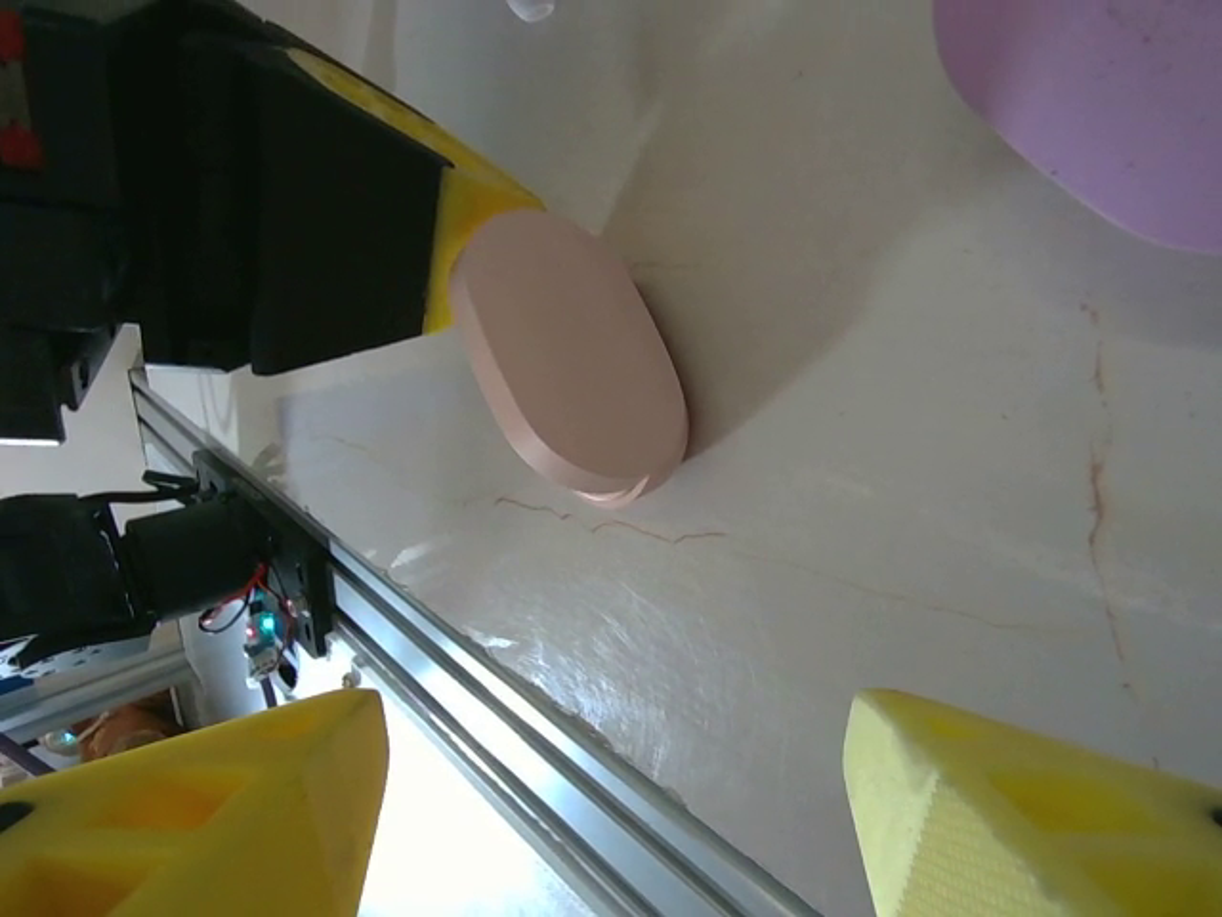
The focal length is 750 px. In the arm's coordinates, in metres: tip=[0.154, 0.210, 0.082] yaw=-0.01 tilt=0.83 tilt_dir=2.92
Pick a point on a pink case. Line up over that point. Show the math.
Pink case: at (569, 360)
Where the gripper would land: (902, 557)
Gap right in the picture ≈ -0.049 m
Gap up in the picture ≈ 0.036 m
Picture right, in the arm's axes = (cos(yaw), sin(yaw)) = (cos(-0.01), sin(-0.01)) = (1.000, -0.010)
Picture up, in the arm's axes = (-sin(yaw), cos(yaw)) = (0.010, 1.000)
Move = gap right · picture right + gap up · picture up = -0.049 · (1.000, -0.010) + 0.036 · (0.010, 1.000) = (-0.049, 0.036) m
New position = tip + move = (0.154, 0.210) + (-0.049, 0.036) = (0.105, 0.246) m
Length of the move = √((-0.049)² + 0.036²) = 0.061 m
Lined up before moving (within 0.02 m)? 0.061 ≥ 0.02, so no
